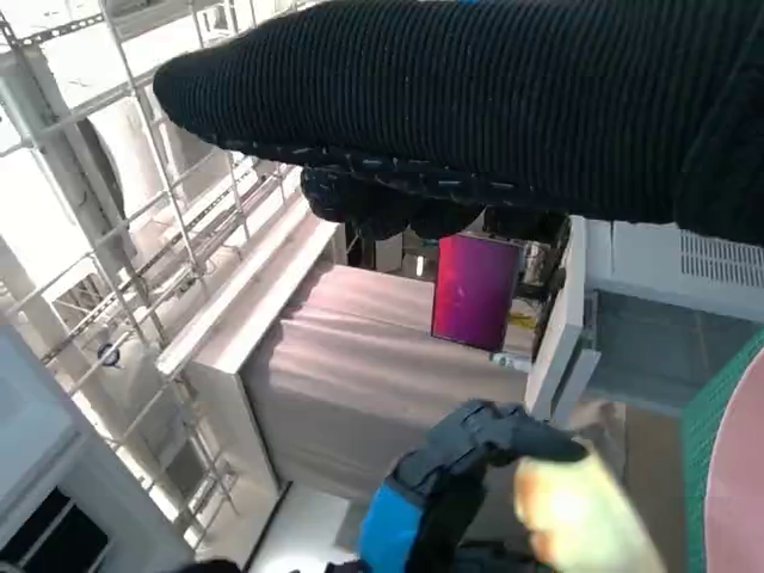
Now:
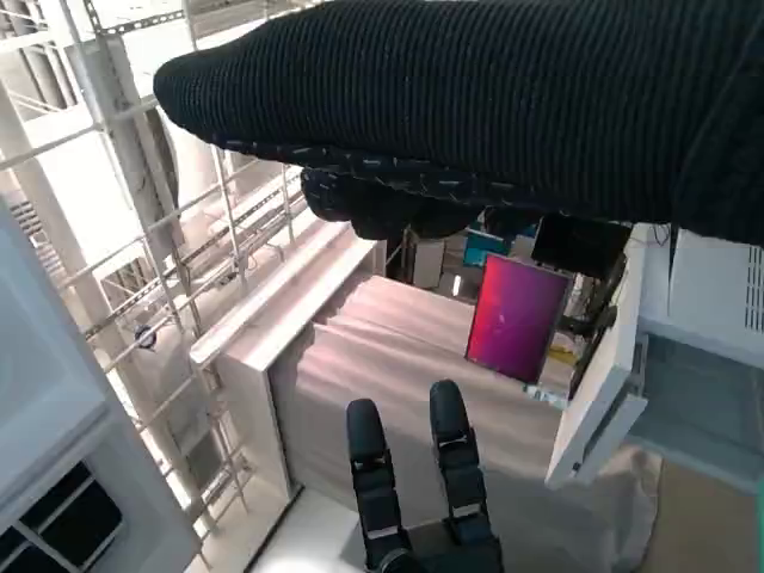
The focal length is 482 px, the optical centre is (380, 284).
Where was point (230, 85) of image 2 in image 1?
on the gripper
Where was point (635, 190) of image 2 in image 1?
on the gripper
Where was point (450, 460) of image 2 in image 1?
moved
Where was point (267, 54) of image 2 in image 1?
on the gripper
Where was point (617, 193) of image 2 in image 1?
on the gripper
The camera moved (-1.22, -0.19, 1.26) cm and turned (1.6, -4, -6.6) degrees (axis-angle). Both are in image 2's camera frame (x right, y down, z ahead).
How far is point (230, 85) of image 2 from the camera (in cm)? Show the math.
Same point in image 1: it moves with the camera, so can't triangulate
Depth ≈ 7.7 cm
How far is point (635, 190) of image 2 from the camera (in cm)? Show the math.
Same point in image 1: it moves with the camera, so can't triangulate
Depth ≈ 5.9 cm
